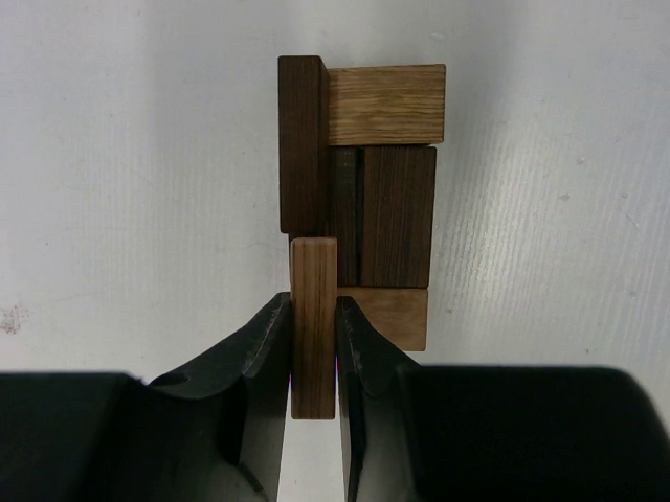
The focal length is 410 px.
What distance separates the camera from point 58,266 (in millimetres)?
222

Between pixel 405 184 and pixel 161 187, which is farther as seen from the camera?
pixel 161 187

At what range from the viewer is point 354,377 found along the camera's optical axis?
0.076 metres

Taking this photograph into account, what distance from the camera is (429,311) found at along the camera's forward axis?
20.9 centimetres

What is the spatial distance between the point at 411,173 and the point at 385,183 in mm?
11

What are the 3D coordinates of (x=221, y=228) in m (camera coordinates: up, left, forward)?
(0.015, 0.056, 0.208)

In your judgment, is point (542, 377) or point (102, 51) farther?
point (102, 51)

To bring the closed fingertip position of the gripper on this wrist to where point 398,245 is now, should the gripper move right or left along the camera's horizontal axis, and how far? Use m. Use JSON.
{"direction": "right", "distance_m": 0.034}

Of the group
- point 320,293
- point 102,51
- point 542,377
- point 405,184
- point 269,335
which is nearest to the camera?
point 542,377

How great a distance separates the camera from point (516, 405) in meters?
0.032

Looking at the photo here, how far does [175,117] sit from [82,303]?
11.7 centimetres

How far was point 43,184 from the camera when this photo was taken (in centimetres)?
21.1

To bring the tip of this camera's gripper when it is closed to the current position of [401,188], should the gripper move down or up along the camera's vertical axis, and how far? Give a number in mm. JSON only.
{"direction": "up", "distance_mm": 45}

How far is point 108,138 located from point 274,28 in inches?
3.87

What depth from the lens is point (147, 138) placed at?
0.201 m

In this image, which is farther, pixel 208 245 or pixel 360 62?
pixel 208 245

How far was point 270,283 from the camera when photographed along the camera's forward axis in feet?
0.699

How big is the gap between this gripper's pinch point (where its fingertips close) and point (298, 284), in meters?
0.021

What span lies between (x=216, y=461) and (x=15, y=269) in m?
0.231

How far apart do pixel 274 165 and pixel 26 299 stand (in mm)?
163

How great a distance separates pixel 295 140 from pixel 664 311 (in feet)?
0.646

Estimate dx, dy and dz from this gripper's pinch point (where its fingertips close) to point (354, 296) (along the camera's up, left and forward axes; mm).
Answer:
(0, -16, 30)

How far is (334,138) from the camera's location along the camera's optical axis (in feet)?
0.539

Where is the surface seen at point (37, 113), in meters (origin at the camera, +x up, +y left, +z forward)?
(0.072, 0.147, 0.203)

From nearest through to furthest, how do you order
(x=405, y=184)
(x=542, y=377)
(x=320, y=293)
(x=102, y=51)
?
1. (x=542, y=377)
2. (x=320, y=293)
3. (x=405, y=184)
4. (x=102, y=51)

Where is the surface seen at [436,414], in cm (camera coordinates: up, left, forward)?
(-1.2, -0.8, 3.1)

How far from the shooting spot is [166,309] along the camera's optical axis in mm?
222
